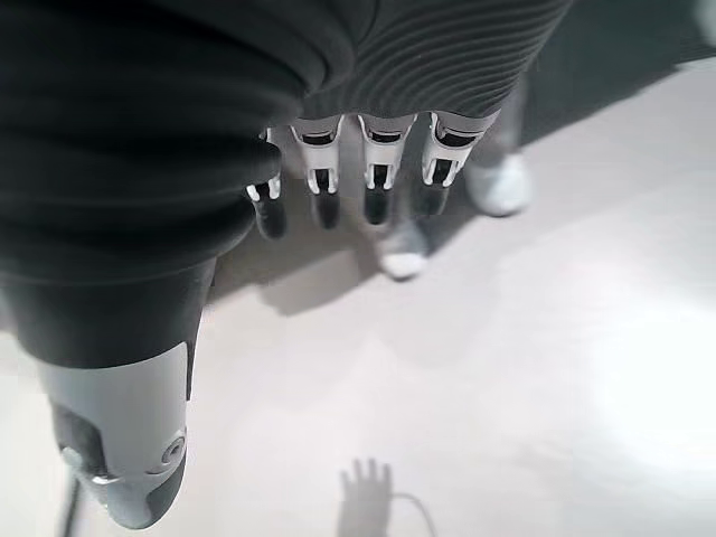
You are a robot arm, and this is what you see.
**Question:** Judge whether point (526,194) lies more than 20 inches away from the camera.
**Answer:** Yes

